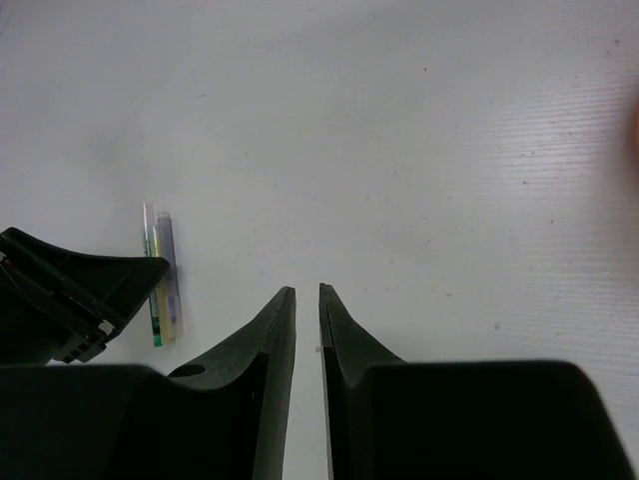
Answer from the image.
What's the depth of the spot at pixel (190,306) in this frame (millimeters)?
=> roughly 364 millimetres
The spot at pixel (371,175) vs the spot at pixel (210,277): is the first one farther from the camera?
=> no
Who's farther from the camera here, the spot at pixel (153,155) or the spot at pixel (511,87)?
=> the spot at pixel (153,155)
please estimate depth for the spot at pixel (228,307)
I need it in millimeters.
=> roughly 343 millimetres
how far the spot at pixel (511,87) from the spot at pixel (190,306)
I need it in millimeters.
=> roughly 310 millimetres
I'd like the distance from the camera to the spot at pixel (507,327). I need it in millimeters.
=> roughly 242 millimetres
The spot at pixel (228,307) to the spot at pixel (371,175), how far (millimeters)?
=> roughly 167 millimetres
